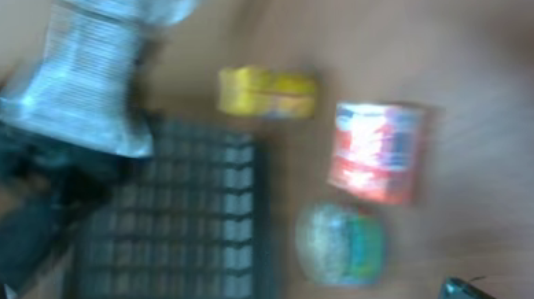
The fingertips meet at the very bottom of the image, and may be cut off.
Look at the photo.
How far is the fingertip position from the can seen at 378,137?
=> 10.1 inches
